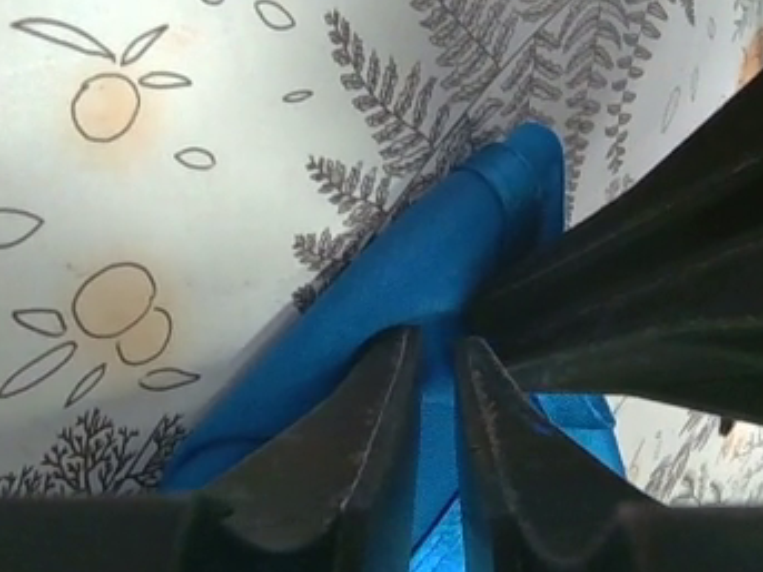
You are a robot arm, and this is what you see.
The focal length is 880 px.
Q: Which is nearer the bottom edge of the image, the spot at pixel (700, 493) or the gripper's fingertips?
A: the spot at pixel (700, 493)
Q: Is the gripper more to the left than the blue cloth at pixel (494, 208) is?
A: yes
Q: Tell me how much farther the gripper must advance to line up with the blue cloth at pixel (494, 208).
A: 2.3 centimetres
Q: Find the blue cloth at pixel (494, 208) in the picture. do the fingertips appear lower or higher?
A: lower
